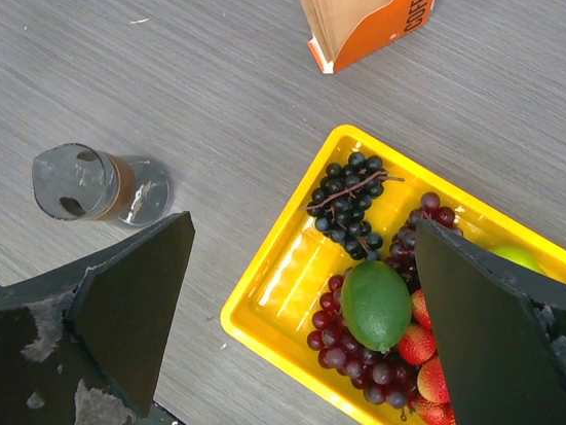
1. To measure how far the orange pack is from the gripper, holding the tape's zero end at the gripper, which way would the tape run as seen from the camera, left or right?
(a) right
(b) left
(a)
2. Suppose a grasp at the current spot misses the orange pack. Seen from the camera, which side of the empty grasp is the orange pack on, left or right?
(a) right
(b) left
(a)
